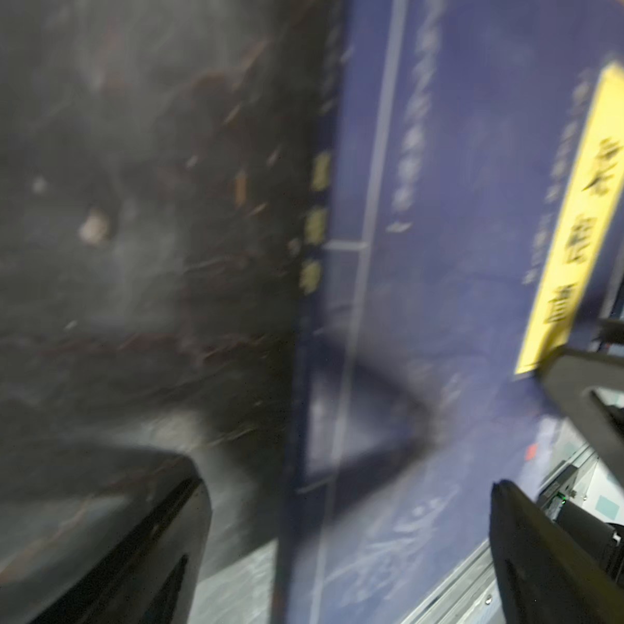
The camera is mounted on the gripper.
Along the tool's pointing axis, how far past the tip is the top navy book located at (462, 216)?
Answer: 1.9 cm.
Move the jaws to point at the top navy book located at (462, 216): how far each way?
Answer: 2.7 cm to the right, 6.8 cm up.
